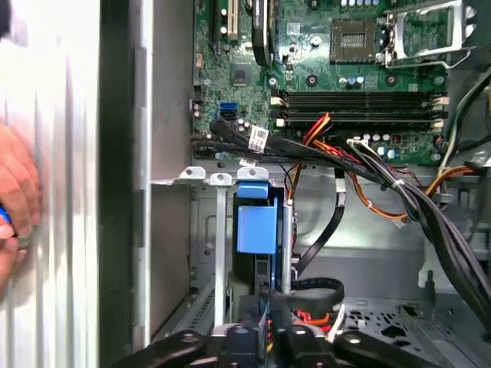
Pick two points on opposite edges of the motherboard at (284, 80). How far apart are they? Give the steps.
True size ≈ 24.2 cm
Endpoints: (193, 79), (445, 82)
Apparent size = sqrt((445 - 193)^2 + (82 - 79)^2) = 252 px
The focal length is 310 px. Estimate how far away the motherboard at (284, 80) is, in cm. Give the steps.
Depth = focal length * true size / apparent size = 310 * 24.2 / 252 = 29.8 cm
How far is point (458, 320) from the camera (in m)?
0.259
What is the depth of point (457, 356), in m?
0.226
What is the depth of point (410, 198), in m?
0.226
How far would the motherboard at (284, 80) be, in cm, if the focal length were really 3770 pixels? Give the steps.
Depth = focal length * true size / apparent size = 3770 * 24.2 / 252 = 362.0 cm
